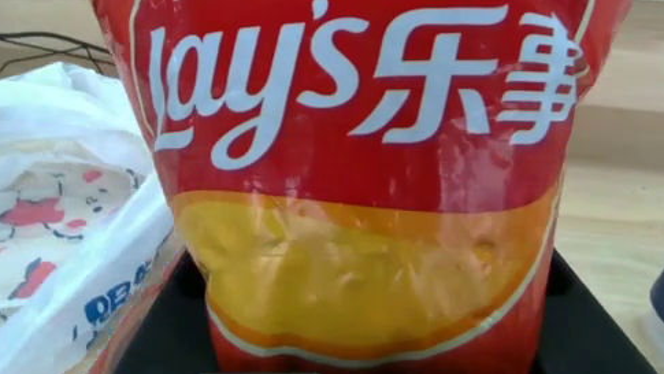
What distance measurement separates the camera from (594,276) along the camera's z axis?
1.171 ft

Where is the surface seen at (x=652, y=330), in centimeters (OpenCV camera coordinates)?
(21.9, 9.8, 31.1)

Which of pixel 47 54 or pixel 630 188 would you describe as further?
pixel 47 54

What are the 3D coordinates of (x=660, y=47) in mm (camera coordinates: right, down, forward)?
(362, -154, 497)

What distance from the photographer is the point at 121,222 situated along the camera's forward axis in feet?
0.883

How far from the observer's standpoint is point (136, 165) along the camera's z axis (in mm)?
399

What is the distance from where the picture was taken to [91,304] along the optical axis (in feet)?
0.847

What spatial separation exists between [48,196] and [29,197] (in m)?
0.015

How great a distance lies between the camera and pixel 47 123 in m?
0.377

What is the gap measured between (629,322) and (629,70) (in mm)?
326

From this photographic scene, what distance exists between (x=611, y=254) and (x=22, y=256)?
0.460 metres

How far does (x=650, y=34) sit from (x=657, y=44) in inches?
0.63

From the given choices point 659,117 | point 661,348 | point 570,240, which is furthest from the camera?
point 659,117

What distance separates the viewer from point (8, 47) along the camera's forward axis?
57.7cm

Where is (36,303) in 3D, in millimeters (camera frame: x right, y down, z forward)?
(-161, 63, 242)

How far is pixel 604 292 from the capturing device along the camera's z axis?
13.62 inches

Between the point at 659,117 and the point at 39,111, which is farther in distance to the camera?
the point at 659,117

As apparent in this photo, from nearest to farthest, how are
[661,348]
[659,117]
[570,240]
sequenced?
1. [661,348]
2. [570,240]
3. [659,117]

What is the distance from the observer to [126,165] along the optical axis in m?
0.402

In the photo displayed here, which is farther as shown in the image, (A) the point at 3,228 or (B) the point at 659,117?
(B) the point at 659,117

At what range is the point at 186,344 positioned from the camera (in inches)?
2.92

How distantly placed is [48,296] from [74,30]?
438mm

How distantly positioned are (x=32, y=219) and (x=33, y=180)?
0.053 m
